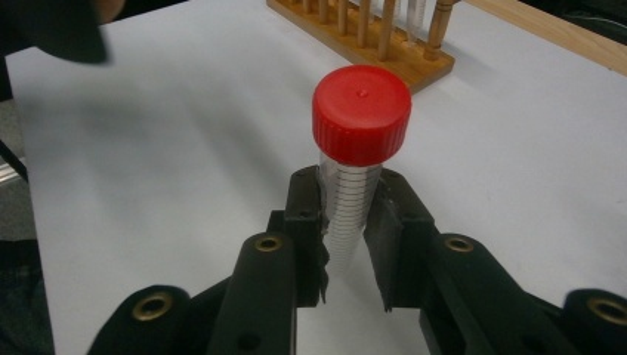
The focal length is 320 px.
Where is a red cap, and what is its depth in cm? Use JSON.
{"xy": [363, 98], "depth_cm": 6.2}
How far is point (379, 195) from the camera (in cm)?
8.8
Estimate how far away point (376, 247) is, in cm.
9.0
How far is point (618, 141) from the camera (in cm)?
26.1
